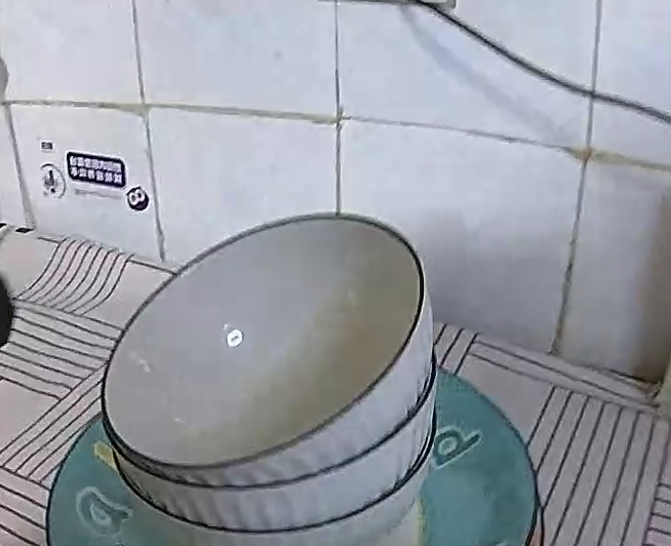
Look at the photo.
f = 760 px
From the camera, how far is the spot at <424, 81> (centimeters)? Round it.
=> 49cm
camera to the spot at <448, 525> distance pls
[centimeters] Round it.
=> 31cm
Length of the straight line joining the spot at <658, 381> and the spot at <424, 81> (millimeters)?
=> 249mm
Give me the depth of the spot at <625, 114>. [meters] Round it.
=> 0.43m
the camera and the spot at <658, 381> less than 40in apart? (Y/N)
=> Y
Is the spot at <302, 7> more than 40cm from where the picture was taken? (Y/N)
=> Y
